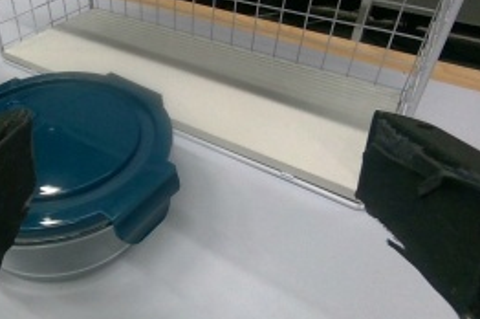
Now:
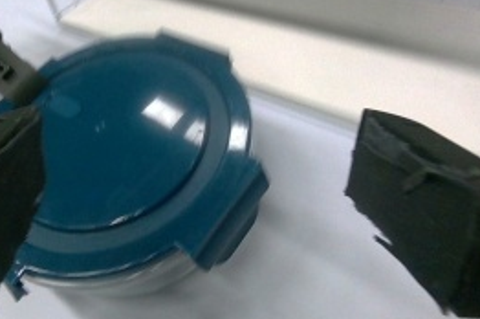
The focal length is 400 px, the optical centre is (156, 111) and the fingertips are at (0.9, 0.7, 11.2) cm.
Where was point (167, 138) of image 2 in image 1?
[105, 143]
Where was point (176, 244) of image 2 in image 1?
[102, 212]
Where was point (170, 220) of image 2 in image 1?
[98, 197]
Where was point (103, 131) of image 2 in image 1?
[52, 132]
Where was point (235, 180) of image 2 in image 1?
[154, 176]
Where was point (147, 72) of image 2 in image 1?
[93, 97]
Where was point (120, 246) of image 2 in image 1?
[53, 213]
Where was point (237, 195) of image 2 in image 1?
[154, 186]
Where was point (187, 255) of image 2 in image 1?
[110, 223]
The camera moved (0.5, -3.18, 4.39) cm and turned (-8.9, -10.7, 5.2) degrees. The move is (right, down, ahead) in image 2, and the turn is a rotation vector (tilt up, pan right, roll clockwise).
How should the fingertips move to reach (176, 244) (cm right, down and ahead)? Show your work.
Same point in image 1: (102, 212)
Lens distortion: small
Corrected for the turn = (102, 212) rotated by (8.9, 10.7, -5.2) degrees = (184, 148)
Shift in y = 148 - 244 = -96 px
Pixels from centre = 148 - 111 = 37 px
Depth = (focal length * move down - pixels from centre * move ahead) / shift = (400 * (-3.18) - 37 * 4.39) / (-96) = (-1272 - 162.43) / (-96) = -1434.43 / (-96) = 14.9 cm
Right of the camera = (x - centre x) * depth / focal length = (176 - 156) * 14.9 / 400 = 0.7 cm
Down from the camera = (y - centre y) * depth / focal length = (244 - 111) * 14.9 / 400 = 5.0 cm
From the fingertips = (right, down, depth) - fingertips = (0.7, 5.0, 14.9) - (0.9, 0.7, 11.2) = (-0.2, 4.3, 3.7) cm
Between the fingers? no
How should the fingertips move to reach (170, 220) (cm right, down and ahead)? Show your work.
Same point in image 1: (98, 197)
Lens distortion: small
Corrected for the turn = (98, 197) rotated by (8.9, 10.7, -5.2) degrees = (179, 134)
Shift in y = 134 - 220 = -86 px
Pixels from centre = 134 - 111 = 23 px
Depth = (focal length * move down - pixels from centre * move ahead) / shift = (400 * (-3.18) - 23 * 4.39) / (-86) = (-1272 - 100.97) / (-86) = -1372.97 / (-86) = 16.0 cm
Right of the camera = (x - centre x) * depth / focal length = (170 - 156) * 16.0 / 400 = 0.6 cm
Down from the camera = (y - centre y) * depth / focal length = (220 - 111) * 16.0 / 400 = 4.4 cm
From the fingertips = (right, down, depth) - fingertips = (0.6, 4.4, 16.0) - (0.9, 0.7, 11.2) = (-0.3, 3.7, 4.8) cm
Between the fingers? no
